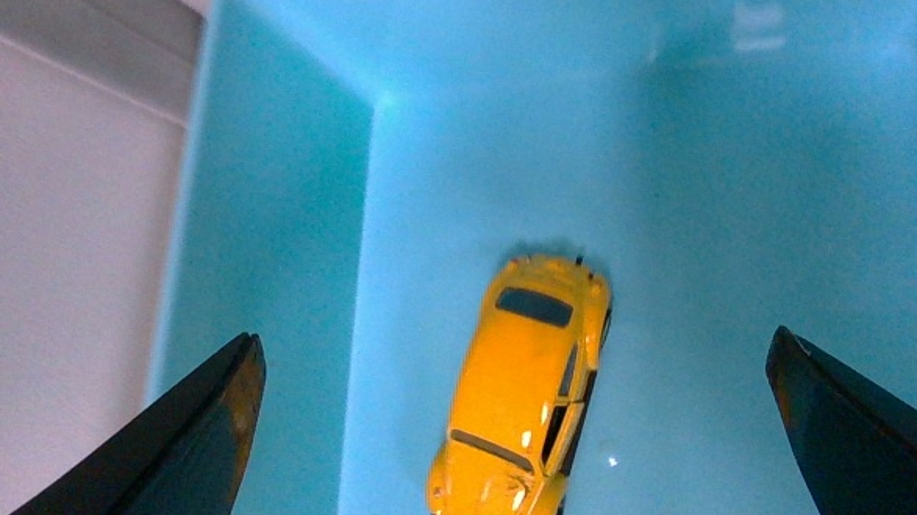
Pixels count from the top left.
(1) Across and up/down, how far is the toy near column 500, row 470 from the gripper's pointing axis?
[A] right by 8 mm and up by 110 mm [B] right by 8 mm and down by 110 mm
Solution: [B] right by 8 mm and down by 110 mm
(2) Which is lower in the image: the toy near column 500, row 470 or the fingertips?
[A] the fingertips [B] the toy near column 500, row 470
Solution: [B] the toy near column 500, row 470
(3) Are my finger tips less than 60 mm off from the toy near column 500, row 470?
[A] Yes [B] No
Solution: [B] No
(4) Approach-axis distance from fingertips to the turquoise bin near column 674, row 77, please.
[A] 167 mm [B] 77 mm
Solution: [A] 167 mm
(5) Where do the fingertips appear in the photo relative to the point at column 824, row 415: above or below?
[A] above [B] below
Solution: [A] above
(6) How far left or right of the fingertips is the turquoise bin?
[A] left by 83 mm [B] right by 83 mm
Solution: [B] right by 83 mm
